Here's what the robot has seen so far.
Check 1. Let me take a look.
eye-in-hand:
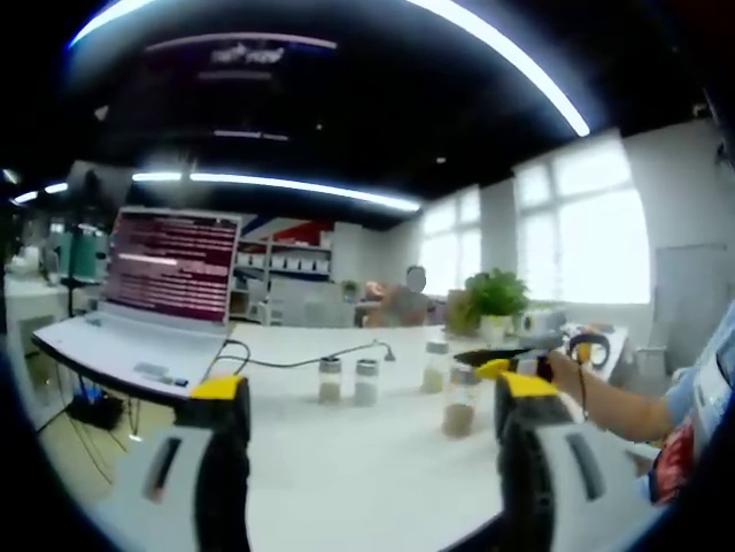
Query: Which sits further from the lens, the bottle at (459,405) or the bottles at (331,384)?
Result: the bottles
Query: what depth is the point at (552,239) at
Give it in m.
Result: 2.16m
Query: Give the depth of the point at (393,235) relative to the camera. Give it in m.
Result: 5.93m
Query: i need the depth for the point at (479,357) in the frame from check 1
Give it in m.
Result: 0.34m
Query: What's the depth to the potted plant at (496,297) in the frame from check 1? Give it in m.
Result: 1.07m
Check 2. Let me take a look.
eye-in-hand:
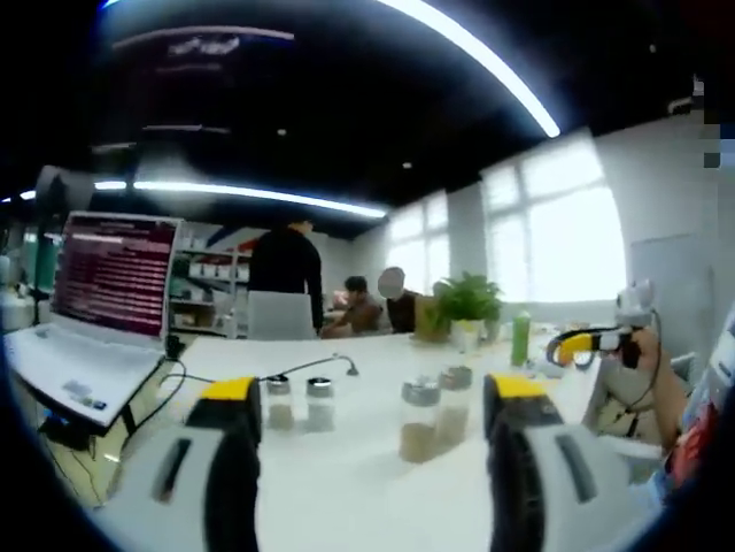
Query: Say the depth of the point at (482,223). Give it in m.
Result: 2.85m
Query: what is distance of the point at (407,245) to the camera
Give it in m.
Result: 4.26m
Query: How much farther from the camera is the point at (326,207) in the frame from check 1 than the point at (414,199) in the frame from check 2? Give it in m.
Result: 1.52m
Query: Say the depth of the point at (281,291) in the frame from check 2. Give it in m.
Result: 1.63m
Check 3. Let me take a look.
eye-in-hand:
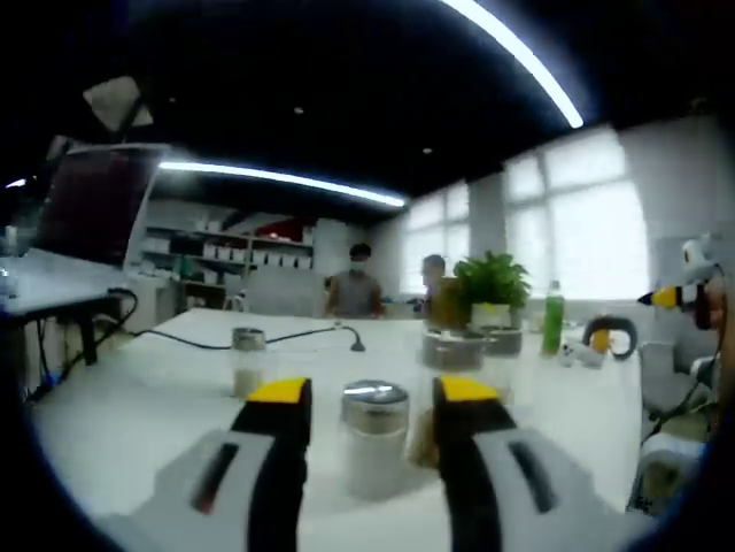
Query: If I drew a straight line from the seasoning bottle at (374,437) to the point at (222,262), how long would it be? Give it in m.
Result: 5.31m
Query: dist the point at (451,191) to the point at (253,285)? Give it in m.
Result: 3.27m
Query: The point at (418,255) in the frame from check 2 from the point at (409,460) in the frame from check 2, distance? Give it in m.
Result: 3.79m
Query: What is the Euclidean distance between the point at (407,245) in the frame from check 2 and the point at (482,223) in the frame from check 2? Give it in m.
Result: 1.64m
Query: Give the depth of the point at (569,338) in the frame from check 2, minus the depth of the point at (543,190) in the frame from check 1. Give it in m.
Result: -1.70m
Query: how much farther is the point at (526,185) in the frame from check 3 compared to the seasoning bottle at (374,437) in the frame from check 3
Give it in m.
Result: 2.19m
